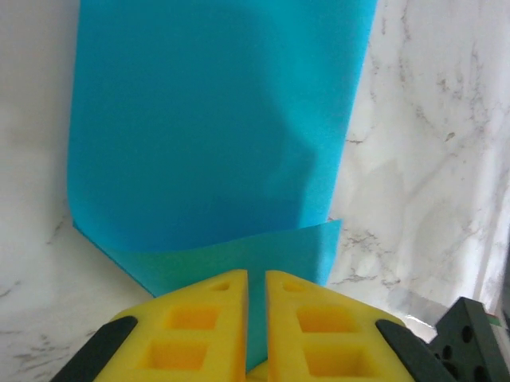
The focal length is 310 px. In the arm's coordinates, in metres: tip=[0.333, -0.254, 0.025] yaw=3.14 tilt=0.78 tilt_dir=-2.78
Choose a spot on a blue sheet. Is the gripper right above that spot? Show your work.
Blue sheet: pixel (216, 120)
Where the gripper would land: (239, 275)
Gap right in the picture ≈ -0.004 m
Gap up in the picture ≈ 0.049 m
Picture right, in the arm's axes = (cos(yaw), sin(yaw)) = (cos(3.14), sin(3.14)) = (-1.000, 0.002)
Picture up, in the arm's axes = (-sin(yaw), cos(yaw)) = (-0.002, -1.000)
Move = gap right × picture right + gap up × picture up = -0.004 × (-1.000, 0.002) + 0.049 × (-0.002, -1.000) = (0.004, -0.049) m
New position = tip + move = (0.333, -0.254) + (0.004, -0.049) = (0.337, -0.303) m
Length of the move = √(0.004² + (-0.049)²) = 0.049 m
Lined up (within 0.02 m)? 0.049 ≥ 0.02, so no
